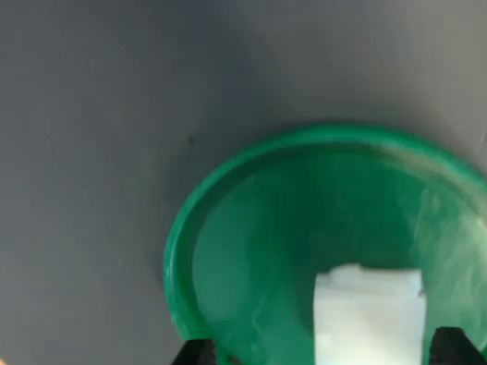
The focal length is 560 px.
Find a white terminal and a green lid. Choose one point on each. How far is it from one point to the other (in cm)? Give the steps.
White terminal: pixel (370, 324), depth ≈ 14.3 cm
Green lid: pixel (230, 269), depth ≈ 14.4 cm
Gap in the image plane ≈ 3.8 cm
Depth gap = 14.4 - 14.3 = 0.1 cm
Distance = √(gap in the image plane² + depth gap²) = √(3.8² + 0.1²) = 3.8 cm
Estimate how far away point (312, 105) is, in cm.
11.9
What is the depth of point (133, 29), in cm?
11.6
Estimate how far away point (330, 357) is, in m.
0.150
